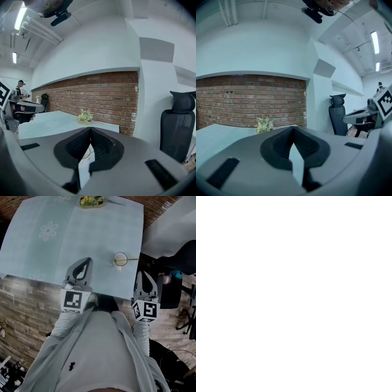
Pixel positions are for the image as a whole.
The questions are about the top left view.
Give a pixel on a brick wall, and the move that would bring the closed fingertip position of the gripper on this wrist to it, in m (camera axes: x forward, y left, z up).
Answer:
[97,96], offset (0.697, -0.005, 0.077)

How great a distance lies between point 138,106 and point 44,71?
2.514 m

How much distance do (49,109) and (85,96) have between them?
4.335 feet

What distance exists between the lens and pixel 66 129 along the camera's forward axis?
468 millimetres

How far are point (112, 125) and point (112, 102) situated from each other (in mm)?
281

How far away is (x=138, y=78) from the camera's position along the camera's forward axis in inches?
23.90

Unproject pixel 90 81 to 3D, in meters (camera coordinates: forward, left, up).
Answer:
(0.848, 0.105, 0.246)

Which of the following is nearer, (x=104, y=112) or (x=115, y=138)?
(x=115, y=138)

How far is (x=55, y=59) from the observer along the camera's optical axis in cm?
110.2

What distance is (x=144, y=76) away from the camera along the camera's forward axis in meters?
0.439

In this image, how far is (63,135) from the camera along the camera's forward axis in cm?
6.4

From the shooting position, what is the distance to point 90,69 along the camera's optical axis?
0.700 meters

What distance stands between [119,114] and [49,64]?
2.101 m

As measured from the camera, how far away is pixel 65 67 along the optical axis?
35.42 inches

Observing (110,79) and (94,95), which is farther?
(94,95)

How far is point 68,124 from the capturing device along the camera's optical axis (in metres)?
0.580

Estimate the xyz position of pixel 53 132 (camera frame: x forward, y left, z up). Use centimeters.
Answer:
(36.6, 37.4, -29.7)

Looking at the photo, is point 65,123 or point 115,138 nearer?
point 115,138
